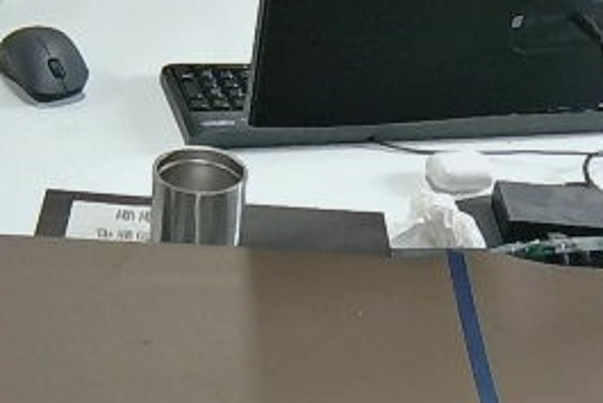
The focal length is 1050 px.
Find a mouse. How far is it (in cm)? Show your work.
Position in the image: (39, 55)
Opposite edges: (21, 89), (66, 37)
Size in pixels = √((66 - 21)² + (89 - 37)²) = 69 px
Physical size ≈ 6.3 cm
Distance from the camera = focal length · physical size / size in pixels = 1050 · 6.3 / 69 = 95.9 cm
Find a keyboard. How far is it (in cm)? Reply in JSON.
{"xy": [205, 94], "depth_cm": 94.2}
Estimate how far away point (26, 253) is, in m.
0.574
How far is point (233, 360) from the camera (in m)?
0.529
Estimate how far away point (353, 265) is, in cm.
61.3
